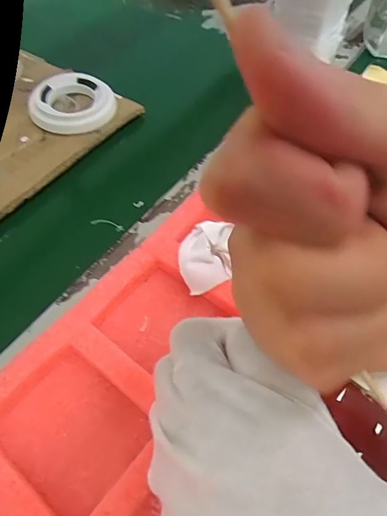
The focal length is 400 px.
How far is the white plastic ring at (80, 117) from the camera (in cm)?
34.9
